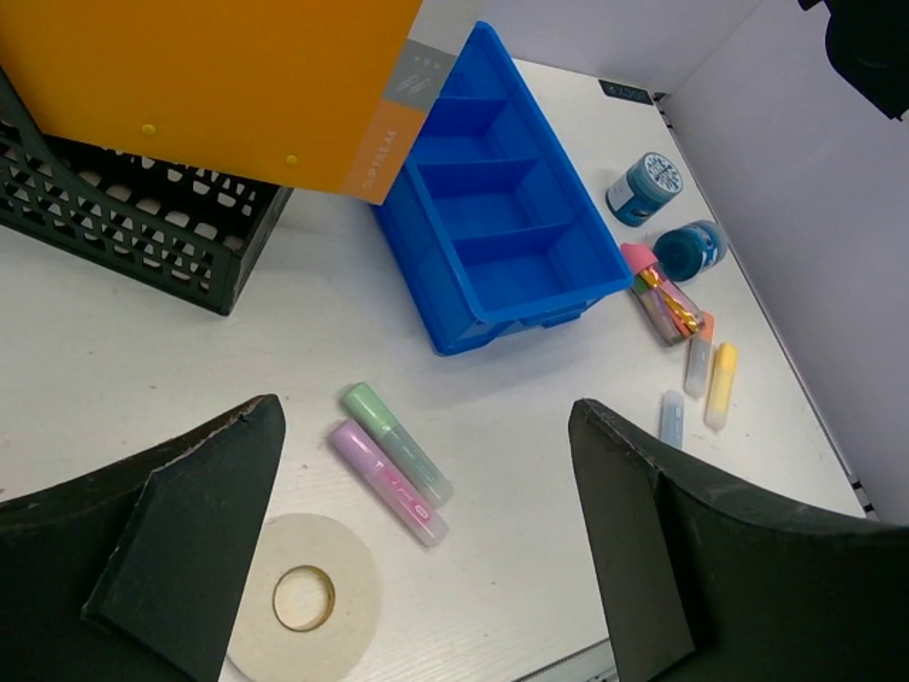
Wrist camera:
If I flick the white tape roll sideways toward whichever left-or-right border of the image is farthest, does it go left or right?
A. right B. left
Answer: A
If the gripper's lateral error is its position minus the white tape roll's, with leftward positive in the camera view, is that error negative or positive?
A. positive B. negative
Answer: B
